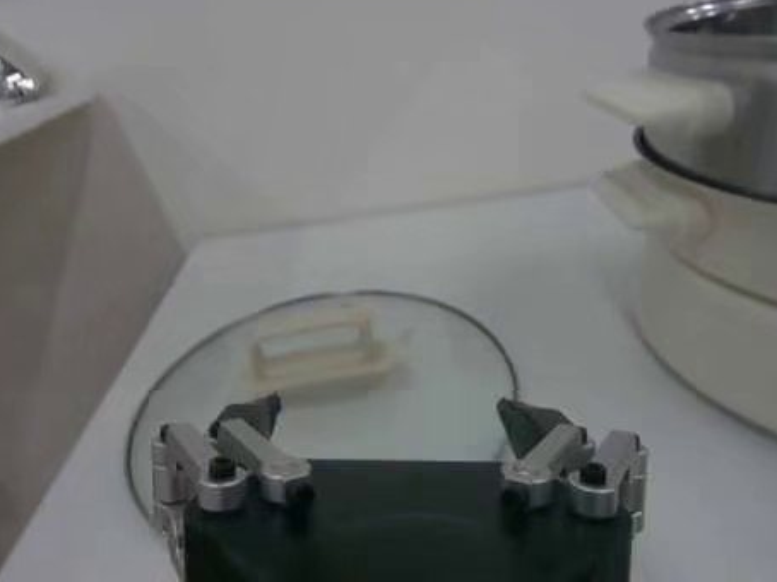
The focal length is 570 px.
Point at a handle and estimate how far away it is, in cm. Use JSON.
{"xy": [670, 103], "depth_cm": 27.6}
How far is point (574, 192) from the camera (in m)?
0.66
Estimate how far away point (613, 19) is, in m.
0.60
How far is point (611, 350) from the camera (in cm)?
41.7
